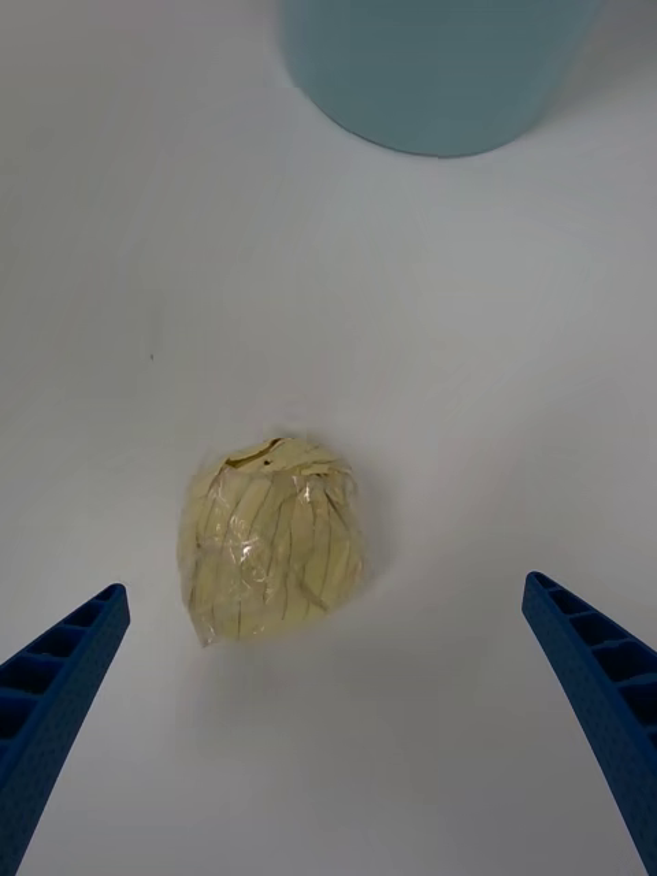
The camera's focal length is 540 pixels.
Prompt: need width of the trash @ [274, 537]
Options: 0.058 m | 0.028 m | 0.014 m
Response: 0.058 m

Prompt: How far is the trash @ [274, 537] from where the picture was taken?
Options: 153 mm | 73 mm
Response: 153 mm

